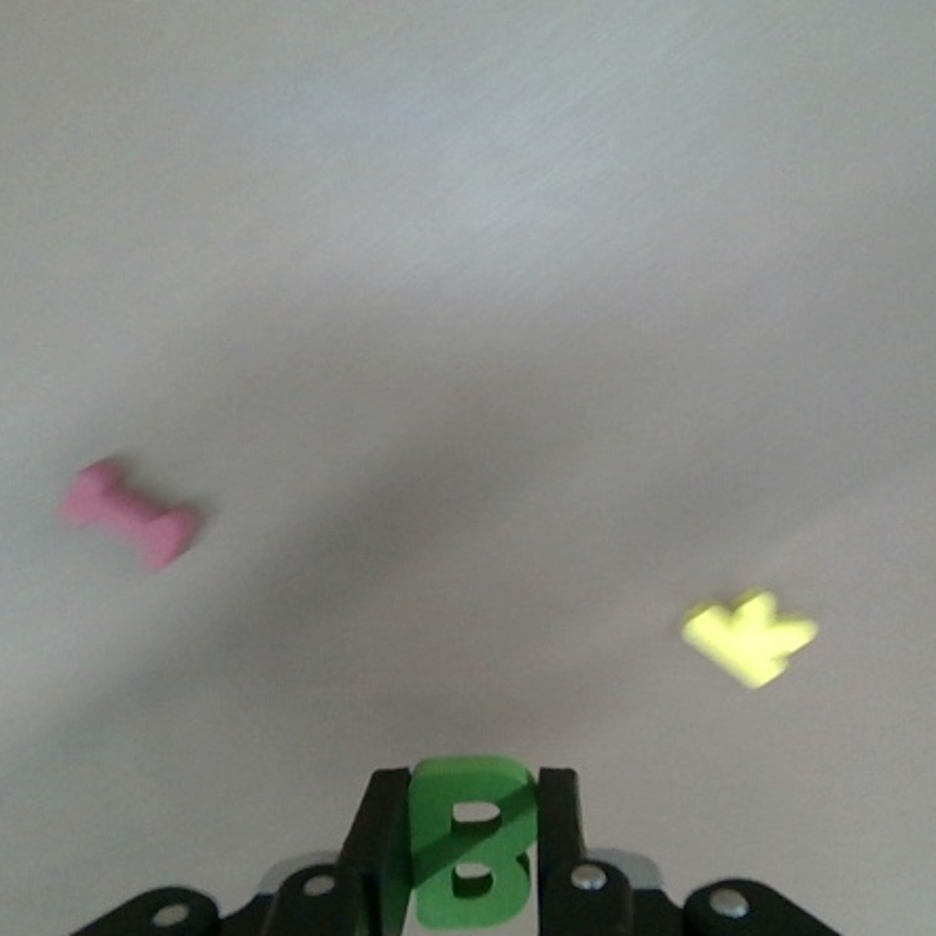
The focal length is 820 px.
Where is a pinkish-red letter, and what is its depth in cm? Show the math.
Position in the image: (130, 515)
Edges: (75, 484), (187, 548)
Apparent size = sqrt((187 - 75)^2 + (548 - 484)^2) = 129 px
Real size: about 3.4 cm
Depth = focal length * real size / apparent size = 820 * 3.4 / 129 = 21.6 cm
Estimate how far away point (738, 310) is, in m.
0.216
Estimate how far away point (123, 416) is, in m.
0.217
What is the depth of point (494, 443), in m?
0.224
